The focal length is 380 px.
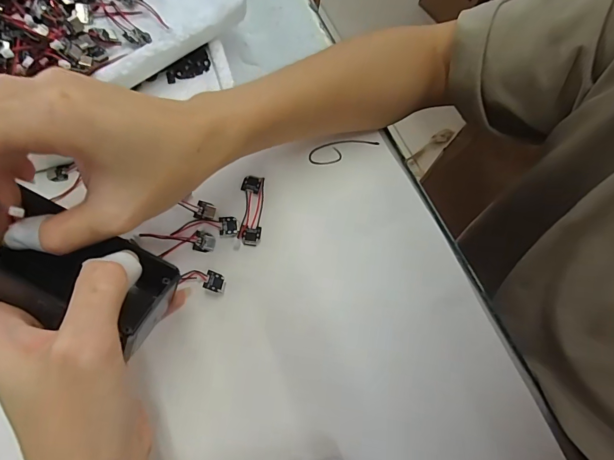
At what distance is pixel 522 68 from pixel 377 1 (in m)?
1.43

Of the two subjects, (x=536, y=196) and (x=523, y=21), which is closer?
(x=523, y=21)

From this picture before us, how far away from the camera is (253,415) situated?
0.21 m

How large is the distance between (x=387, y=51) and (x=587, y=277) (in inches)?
7.24

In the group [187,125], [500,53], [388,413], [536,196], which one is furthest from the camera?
[536,196]

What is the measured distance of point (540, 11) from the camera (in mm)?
234

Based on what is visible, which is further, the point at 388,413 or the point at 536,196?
the point at 536,196

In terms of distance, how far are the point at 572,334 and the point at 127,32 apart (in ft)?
1.14

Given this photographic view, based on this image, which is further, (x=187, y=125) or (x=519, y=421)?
(x=519, y=421)

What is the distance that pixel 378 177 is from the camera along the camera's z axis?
28.1cm

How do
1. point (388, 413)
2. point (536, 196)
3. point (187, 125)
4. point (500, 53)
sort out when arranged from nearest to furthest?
point (187, 125) → point (388, 413) → point (500, 53) → point (536, 196)

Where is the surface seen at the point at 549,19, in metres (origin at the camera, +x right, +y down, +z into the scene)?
(0.137, -0.120, 0.230)

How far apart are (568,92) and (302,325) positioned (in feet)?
0.69

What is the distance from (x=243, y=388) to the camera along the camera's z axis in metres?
0.21

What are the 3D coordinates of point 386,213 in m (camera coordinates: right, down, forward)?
(0.054, -0.012, 0.269)

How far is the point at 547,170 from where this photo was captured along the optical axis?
0.27 meters

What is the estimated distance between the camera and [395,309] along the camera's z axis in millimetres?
240

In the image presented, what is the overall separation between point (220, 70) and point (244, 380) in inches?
8.56

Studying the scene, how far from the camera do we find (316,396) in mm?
216

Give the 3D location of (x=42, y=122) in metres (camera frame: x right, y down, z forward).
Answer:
(-0.094, -0.038, 0.124)

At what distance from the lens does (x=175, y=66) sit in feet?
0.90

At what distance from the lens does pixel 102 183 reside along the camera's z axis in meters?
0.15
